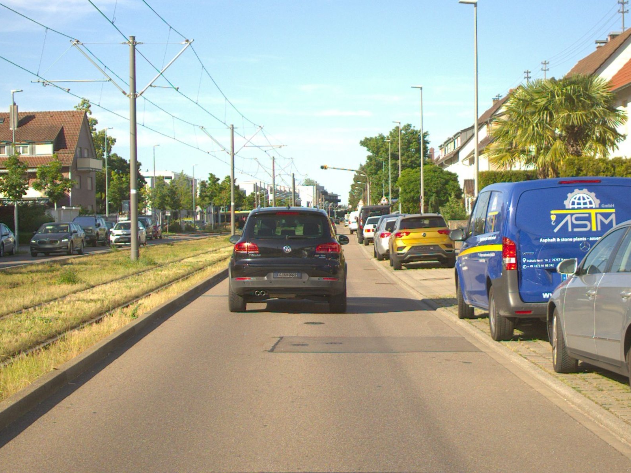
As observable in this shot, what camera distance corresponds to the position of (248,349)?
15.1 meters

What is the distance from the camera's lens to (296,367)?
13.4 metres

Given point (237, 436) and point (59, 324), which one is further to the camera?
point (59, 324)

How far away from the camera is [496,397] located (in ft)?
37.2

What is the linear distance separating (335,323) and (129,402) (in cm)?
809

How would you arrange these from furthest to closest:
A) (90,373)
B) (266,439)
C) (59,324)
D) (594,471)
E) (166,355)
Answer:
(59,324) > (166,355) > (90,373) > (266,439) > (594,471)

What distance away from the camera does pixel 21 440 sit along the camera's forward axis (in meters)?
8.99

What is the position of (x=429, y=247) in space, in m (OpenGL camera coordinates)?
(3.17, -0.30, -37.57)

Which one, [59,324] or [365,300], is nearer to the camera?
[59,324]

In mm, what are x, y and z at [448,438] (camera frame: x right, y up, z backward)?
(916, -1379, -9270)

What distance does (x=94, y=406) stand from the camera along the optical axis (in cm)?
1064

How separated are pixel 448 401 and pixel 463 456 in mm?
2514

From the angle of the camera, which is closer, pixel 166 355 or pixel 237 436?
pixel 237 436

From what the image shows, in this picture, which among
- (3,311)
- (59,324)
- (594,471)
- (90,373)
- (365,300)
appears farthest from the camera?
(365,300)

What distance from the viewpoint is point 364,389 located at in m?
11.6

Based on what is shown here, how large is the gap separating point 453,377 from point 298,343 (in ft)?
12.0

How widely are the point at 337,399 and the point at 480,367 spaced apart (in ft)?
8.75

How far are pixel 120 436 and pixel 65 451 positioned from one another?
0.51m

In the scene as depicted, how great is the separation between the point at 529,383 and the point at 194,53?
1262 inches

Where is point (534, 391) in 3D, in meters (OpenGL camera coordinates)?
(1.87, -1.31, -11.53)

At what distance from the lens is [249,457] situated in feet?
28.0

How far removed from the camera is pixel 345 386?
39.4ft

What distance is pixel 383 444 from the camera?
902 cm
